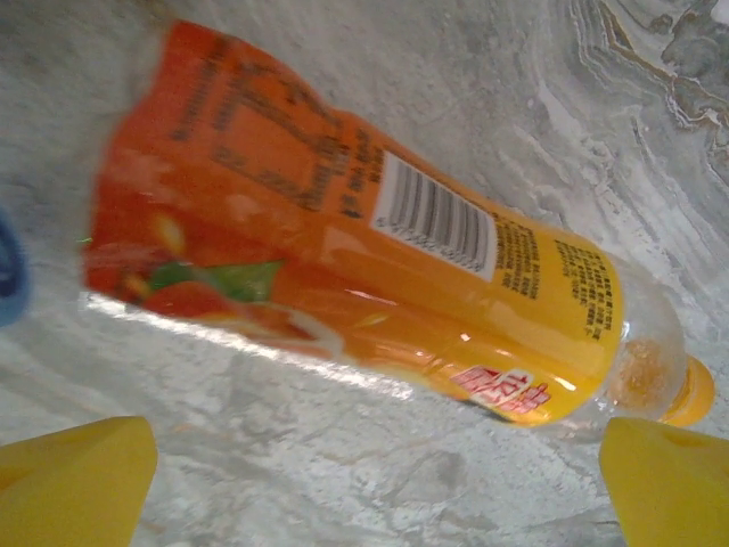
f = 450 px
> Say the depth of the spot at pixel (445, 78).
142 mm
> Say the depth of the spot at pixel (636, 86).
162 mm
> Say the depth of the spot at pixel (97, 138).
120 mm
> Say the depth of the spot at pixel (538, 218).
168 mm
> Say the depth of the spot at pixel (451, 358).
104 mm
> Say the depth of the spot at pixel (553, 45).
148 mm
